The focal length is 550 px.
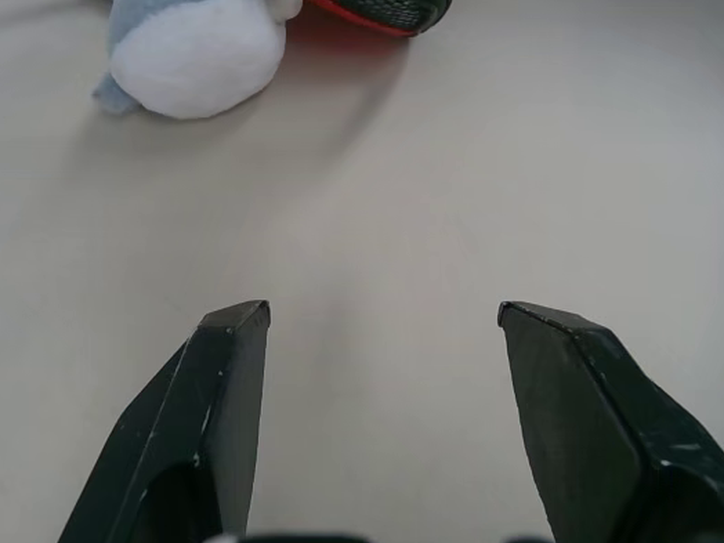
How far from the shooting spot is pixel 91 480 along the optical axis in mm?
59

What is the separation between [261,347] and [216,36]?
16.5 cm

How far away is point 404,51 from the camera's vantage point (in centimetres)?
25.8

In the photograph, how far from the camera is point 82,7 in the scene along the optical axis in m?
0.28

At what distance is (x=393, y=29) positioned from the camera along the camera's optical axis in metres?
0.24

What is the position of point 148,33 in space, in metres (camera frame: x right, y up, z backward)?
(-0.085, 0.095, -0.212)

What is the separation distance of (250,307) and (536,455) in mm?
53

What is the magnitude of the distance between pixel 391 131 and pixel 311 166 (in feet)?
0.13

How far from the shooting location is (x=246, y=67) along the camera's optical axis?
226mm

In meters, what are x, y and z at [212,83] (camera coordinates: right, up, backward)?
(-0.063, 0.079, -0.227)

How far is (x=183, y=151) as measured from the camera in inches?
9.44

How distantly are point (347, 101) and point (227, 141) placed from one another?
57mm

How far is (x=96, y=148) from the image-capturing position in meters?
0.24

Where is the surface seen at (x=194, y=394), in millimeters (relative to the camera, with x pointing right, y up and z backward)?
(-21, -15, -66)

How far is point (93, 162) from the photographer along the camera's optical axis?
9.44 inches

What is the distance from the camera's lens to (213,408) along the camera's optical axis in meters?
0.06
